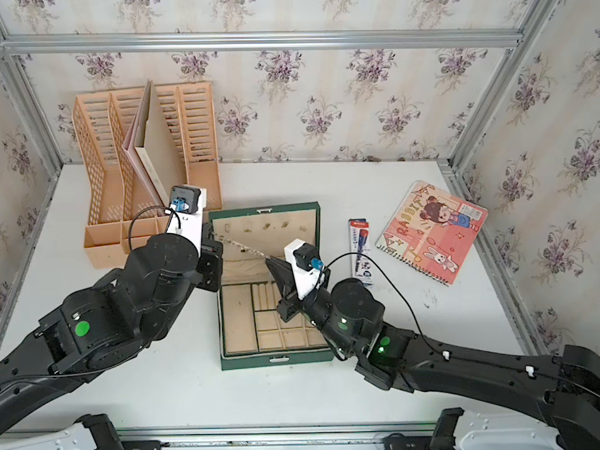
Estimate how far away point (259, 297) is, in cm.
90.1
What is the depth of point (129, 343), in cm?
43.0
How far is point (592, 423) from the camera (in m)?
0.416
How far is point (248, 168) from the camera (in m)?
1.239
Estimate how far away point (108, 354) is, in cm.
41.6
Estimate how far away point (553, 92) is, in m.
0.922
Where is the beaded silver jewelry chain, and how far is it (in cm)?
(247, 235), 88.5 cm
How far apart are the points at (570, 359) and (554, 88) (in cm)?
69.5
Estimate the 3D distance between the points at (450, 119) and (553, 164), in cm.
30.4
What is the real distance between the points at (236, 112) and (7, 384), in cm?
89.0
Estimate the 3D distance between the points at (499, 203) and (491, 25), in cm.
44.6
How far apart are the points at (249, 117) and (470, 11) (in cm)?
57.2
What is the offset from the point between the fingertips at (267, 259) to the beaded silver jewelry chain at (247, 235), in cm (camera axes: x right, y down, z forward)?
-3.6, -3.4, 13.2
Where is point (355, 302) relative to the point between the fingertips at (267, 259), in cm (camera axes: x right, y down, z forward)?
11.2, 3.5, -17.2
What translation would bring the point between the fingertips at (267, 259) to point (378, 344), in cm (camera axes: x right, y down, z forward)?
15.7, 10.9, -12.6
